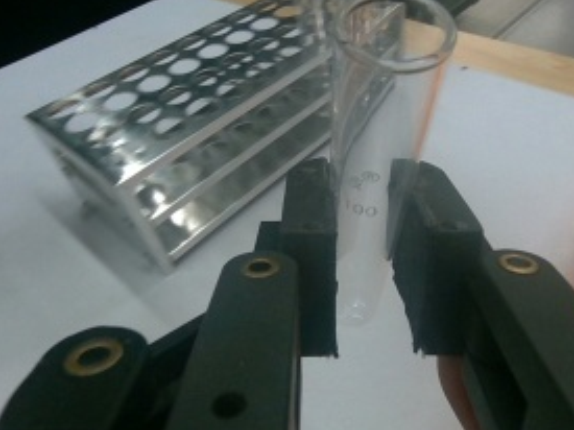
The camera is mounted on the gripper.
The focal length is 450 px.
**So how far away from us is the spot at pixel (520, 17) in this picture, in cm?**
192.8 cm

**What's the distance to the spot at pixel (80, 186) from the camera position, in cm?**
29.5 cm

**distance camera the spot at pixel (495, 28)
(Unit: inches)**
73.8 in

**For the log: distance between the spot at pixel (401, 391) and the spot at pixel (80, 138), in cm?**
20.6 cm

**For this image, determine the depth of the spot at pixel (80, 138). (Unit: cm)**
24.9 cm

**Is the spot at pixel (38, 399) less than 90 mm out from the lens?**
yes

